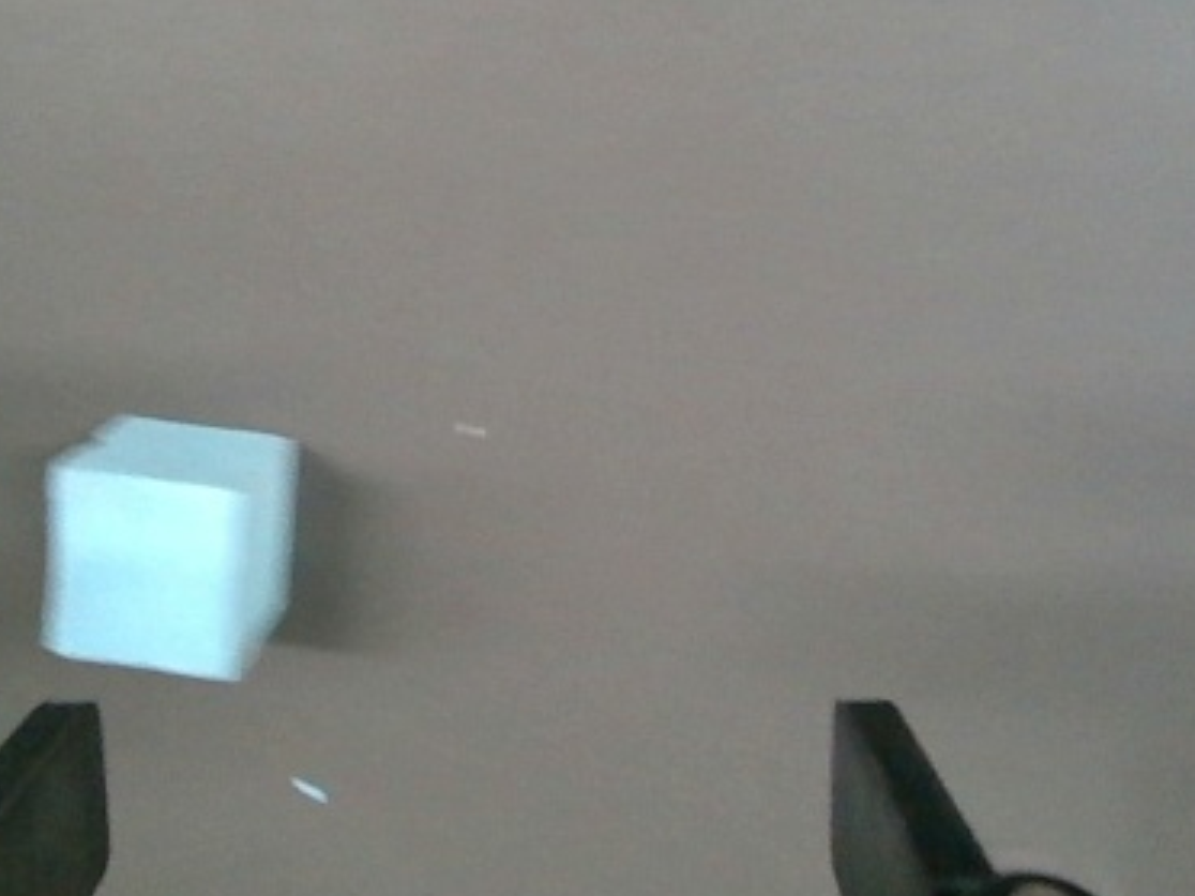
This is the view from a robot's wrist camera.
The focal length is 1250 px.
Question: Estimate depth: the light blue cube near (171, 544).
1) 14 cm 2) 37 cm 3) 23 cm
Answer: 2

